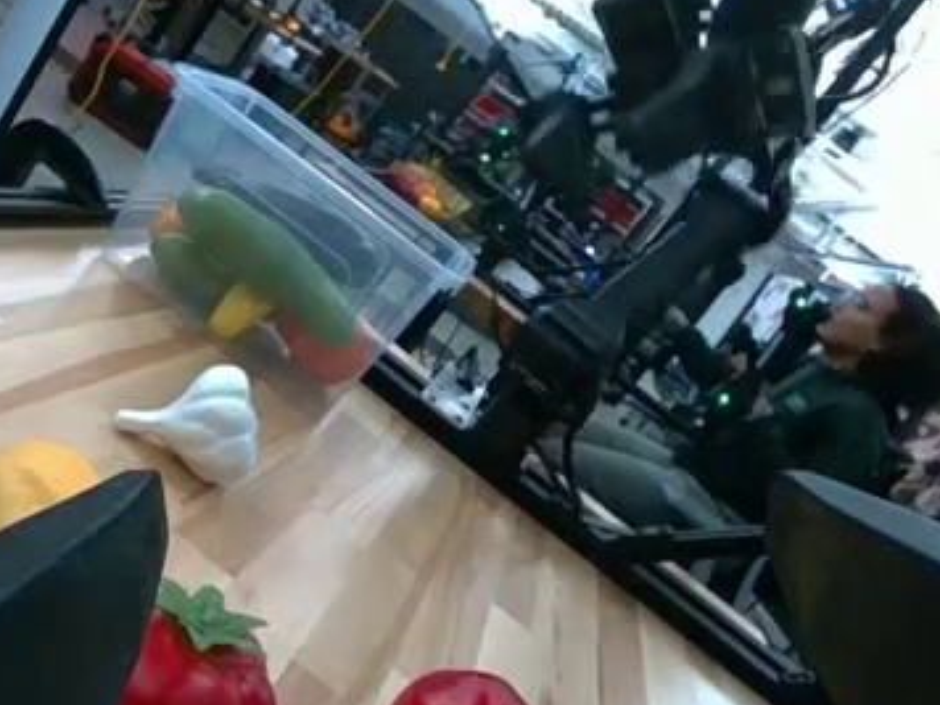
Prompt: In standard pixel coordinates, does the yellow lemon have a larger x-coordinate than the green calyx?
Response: No

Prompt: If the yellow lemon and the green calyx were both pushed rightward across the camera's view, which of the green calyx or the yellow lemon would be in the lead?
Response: The green calyx

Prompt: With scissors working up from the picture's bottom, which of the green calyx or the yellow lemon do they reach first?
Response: The green calyx

